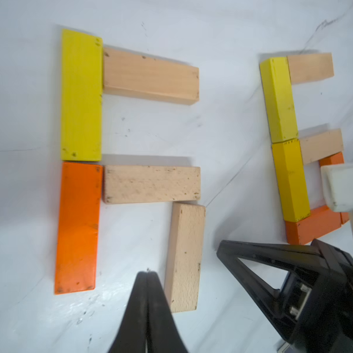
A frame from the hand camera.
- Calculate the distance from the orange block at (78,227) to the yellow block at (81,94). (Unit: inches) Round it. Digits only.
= 4
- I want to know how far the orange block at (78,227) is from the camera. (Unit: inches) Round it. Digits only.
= 5
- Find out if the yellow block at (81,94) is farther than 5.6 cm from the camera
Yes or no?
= Yes.
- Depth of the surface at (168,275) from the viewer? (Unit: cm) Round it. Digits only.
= 18
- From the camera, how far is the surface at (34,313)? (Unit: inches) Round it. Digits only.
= 5
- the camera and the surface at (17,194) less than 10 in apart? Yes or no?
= Yes.
